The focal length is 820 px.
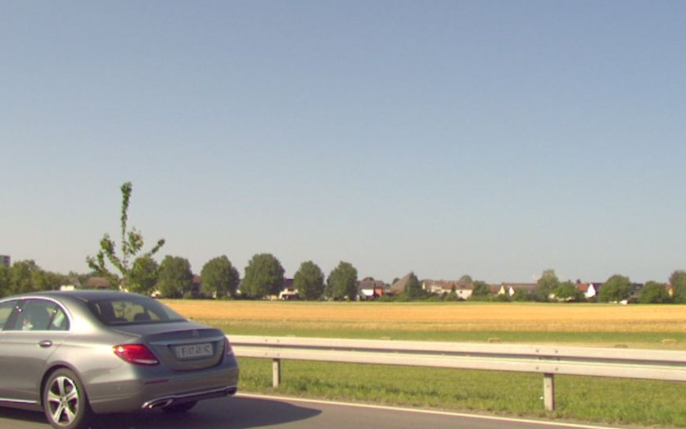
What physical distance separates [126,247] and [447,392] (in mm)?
10454

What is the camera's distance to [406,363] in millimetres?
10405

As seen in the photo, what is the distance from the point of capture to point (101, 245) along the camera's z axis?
19.1m

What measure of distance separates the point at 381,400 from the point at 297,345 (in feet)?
9.50

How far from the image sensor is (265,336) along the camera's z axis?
7.54 m

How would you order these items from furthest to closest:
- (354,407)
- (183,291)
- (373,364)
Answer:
1. (373,364)
2. (354,407)
3. (183,291)

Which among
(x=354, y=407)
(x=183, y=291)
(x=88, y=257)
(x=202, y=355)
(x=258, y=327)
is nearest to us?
(x=202, y=355)

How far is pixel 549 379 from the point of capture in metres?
9.48

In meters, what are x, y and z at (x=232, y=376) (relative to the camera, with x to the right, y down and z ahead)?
(-1.00, 1.40, 7.12)

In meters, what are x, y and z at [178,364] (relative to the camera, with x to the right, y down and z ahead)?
(-1.51, 1.32, 7.24)

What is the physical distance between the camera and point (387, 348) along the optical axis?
10.6 m

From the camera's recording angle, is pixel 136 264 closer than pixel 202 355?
No

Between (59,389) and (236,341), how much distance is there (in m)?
2.17

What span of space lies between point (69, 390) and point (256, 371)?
2.07m

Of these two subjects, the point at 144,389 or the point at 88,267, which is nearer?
the point at 144,389

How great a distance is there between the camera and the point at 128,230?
19151mm

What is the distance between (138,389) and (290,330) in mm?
1571

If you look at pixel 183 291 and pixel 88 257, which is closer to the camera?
pixel 183 291

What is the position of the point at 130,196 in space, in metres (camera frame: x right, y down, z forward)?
(-5.20, -0.42, 19.55)

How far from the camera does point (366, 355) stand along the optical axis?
10817mm

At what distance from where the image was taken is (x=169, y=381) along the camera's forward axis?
721cm

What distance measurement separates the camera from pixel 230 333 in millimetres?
7411

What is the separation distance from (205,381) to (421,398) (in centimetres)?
408
